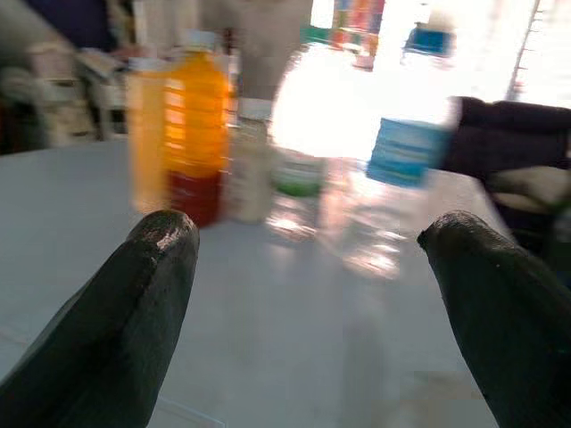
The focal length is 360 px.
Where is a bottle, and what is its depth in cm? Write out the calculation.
Pixel: (197, 84)
Endpoints: (165, 128), (226, 128)
Span in pixels = 226 - 165 = 61 px
True span ≈ 6.2 cm
Distance from the camera = focal length * true span / span in pixels = 360 * 6.2 / 61 = 36.6 cm
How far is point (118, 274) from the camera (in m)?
0.07
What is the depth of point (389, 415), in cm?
20.4
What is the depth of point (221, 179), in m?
0.41
